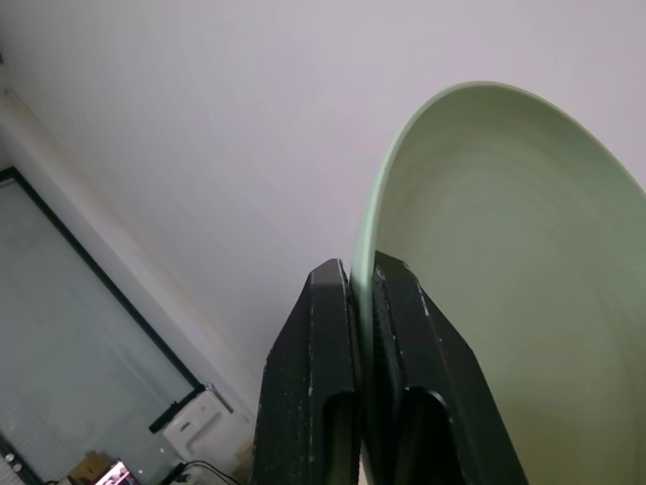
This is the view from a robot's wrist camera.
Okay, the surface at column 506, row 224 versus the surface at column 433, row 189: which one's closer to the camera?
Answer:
For the surface at column 506, row 224 versus the surface at column 433, row 189, closer to the camera is the surface at column 433, row 189.
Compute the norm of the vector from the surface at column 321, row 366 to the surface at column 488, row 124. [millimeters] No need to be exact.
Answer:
From the surface at column 321, row 366 to the surface at column 488, row 124 it is 123 millimeters.
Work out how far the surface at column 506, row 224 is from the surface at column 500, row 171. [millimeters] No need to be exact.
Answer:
The surface at column 506, row 224 and the surface at column 500, row 171 are 21 millimeters apart.
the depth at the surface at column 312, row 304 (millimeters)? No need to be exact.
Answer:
Looking through the camera, the surface at column 312, row 304 is about 73 millimeters away.
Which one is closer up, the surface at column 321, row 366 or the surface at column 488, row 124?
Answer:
Of the two, the surface at column 321, row 366 and the surface at column 488, row 124, the one nearest the camera is the surface at column 321, row 366.
